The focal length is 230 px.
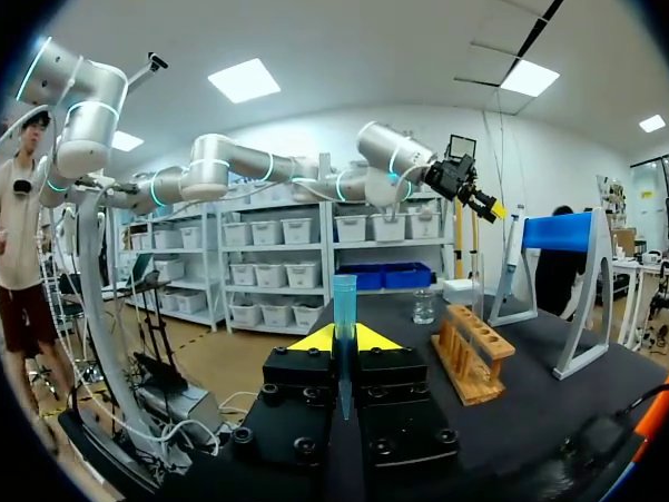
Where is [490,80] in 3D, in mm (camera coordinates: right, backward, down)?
(1652, -1591, -1815)

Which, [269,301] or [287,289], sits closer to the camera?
[287,289]

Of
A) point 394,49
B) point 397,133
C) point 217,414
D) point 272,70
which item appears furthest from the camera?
point 272,70

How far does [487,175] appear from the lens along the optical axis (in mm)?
2281

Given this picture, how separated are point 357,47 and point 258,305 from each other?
2664mm

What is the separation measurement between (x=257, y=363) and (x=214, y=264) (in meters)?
1.593

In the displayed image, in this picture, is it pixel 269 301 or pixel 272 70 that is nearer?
pixel 272 70

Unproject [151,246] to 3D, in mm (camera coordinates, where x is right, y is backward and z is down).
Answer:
(-2548, -2546, -28)

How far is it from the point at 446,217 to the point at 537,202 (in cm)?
147.7

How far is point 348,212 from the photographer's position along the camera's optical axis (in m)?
2.489

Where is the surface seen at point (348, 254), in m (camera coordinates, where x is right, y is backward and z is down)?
(0.162, -2.639, 0.037)

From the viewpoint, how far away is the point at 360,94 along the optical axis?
2230 mm

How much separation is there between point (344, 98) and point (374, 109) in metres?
0.407

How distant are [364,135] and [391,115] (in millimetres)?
2432

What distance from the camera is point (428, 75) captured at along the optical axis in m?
1.764

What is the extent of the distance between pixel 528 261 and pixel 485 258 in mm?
2269

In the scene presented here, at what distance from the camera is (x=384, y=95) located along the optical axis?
2.229 metres

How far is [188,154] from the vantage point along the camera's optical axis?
2922mm

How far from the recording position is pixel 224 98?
2060 millimetres

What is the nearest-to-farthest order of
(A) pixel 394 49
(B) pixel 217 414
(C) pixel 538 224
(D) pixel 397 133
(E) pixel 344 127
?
(C) pixel 538 224 → (D) pixel 397 133 → (B) pixel 217 414 → (A) pixel 394 49 → (E) pixel 344 127

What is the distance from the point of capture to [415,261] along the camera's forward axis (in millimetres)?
2509

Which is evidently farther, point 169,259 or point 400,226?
point 169,259

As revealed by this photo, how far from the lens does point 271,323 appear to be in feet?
7.541
